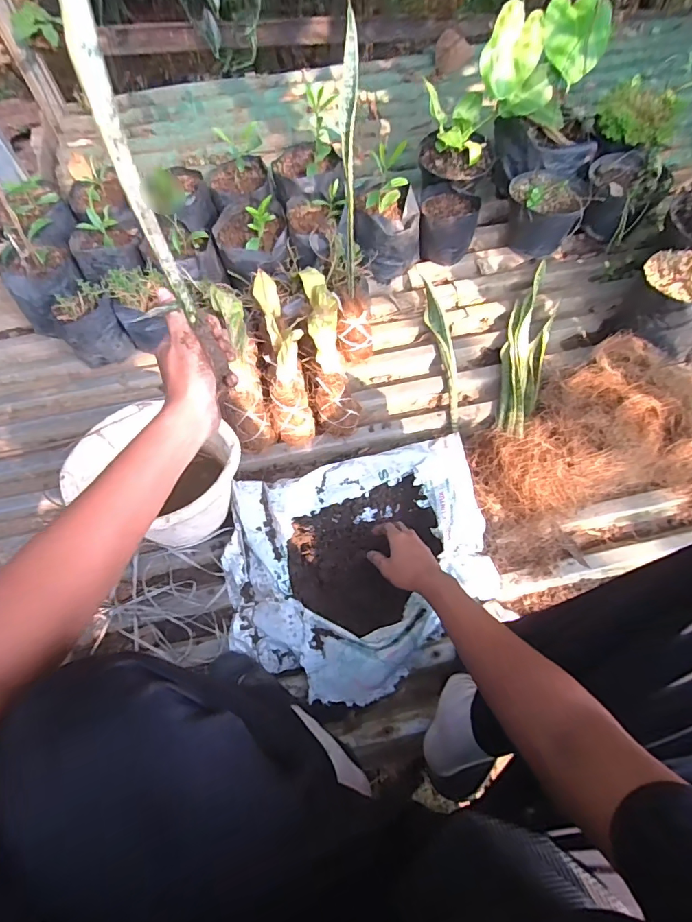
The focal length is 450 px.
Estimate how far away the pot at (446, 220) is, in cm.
104.1
